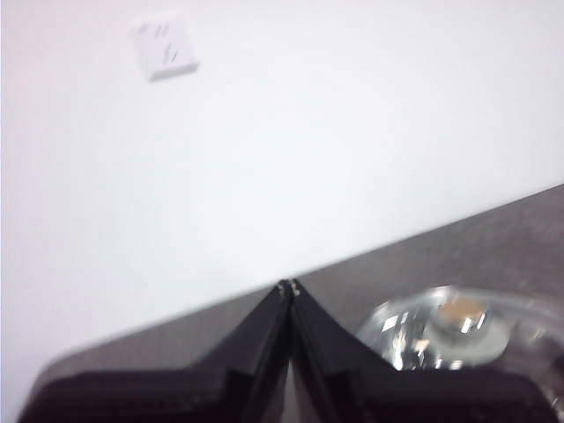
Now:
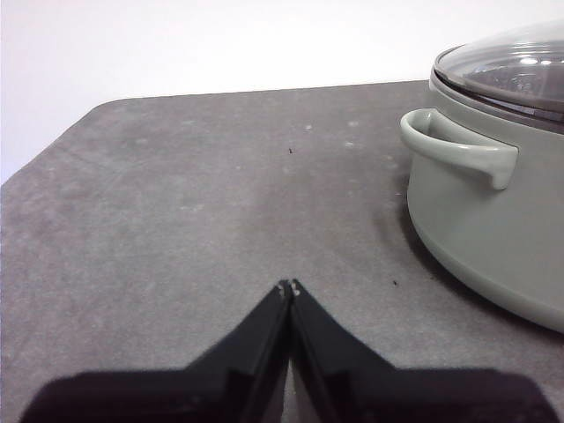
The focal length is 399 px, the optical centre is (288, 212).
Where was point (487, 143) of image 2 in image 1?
out of view
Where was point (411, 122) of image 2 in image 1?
out of view
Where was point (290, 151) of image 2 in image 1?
hidden
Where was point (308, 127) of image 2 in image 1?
hidden
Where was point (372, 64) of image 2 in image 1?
[282, 263]
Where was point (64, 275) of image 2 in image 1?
out of view
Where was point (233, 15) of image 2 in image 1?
[155, 261]
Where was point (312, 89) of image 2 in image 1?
[238, 298]
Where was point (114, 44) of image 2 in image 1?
[47, 314]
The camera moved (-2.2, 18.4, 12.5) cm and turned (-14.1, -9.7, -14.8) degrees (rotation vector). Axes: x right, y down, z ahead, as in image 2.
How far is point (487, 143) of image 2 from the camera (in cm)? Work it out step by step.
In image 1: out of view, so can't triangulate
Depth by eye ≈ 21.4 cm
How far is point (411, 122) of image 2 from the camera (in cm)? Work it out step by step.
In image 1: out of view, so can't triangulate
Depth by eye ≈ 24.6 cm
